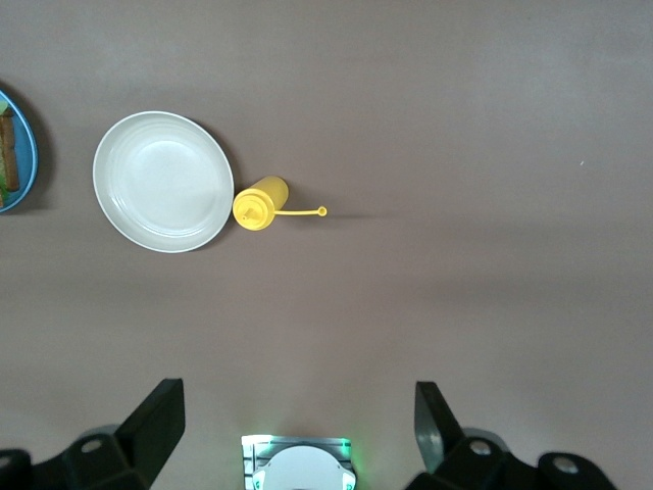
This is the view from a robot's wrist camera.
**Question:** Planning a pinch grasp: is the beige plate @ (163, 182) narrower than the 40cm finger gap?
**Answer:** Yes

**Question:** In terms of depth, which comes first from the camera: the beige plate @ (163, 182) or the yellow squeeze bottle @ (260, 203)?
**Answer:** yellow squeeze bottle

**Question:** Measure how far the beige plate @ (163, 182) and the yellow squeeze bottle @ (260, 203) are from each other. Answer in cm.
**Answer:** 22.0

